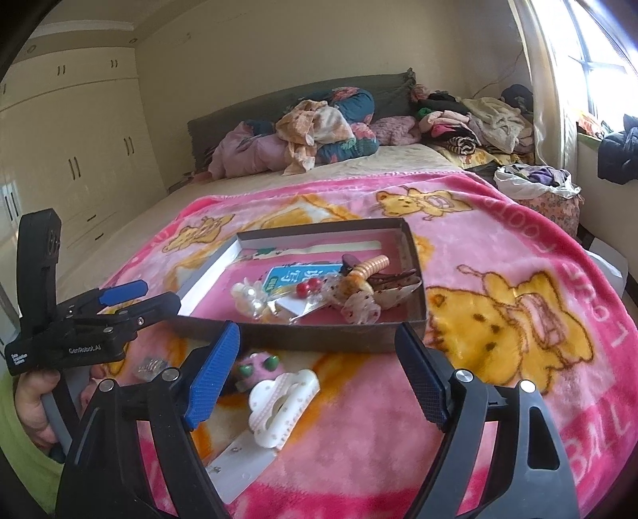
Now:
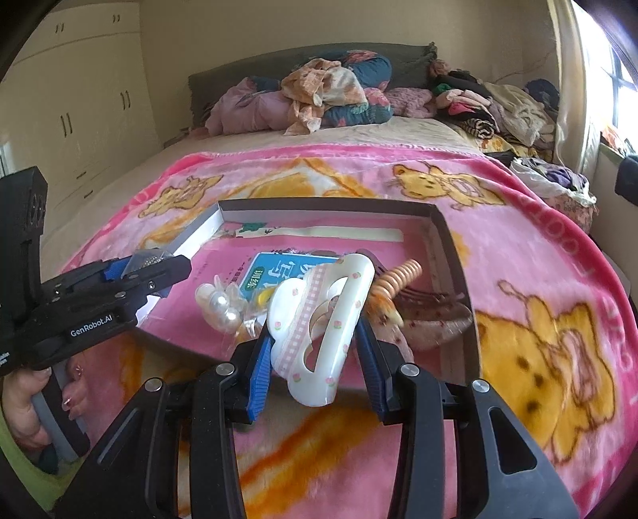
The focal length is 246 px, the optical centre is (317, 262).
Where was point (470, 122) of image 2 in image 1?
[452, 141]
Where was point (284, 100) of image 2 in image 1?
[280, 142]
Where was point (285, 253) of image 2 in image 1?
[292, 265]
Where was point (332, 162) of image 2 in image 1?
[325, 196]
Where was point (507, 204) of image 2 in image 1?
[474, 208]
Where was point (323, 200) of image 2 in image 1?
[318, 225]
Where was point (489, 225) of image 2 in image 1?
[455, 227]
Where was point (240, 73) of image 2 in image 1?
[236, 116]
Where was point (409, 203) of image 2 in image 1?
[384, 219]
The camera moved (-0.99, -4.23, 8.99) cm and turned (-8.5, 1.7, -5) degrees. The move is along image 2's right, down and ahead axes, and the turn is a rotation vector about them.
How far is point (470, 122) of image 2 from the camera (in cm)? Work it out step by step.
Same point in image 1: (452, 141)
Lens distortion: too large to triangulate
Depth by eye ≈ 105.5 cm
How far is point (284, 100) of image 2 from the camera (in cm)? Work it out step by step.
Same point in image 1: (280, 142)
Lens distortion: too large to triangulate
Depth by eye ≈ 101.5 cm
